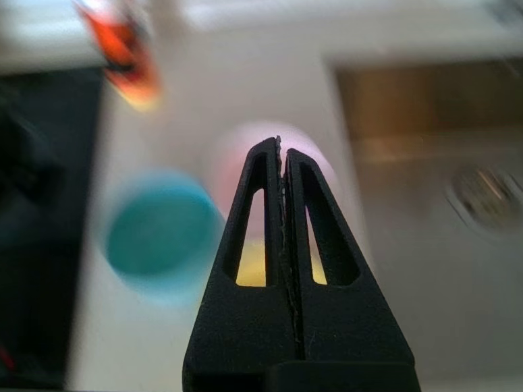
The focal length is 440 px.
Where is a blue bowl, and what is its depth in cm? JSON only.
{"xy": [160, 233], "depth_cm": 45.3}
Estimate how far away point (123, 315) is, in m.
0.43
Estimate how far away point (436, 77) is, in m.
0.61
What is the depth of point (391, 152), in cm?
72.8
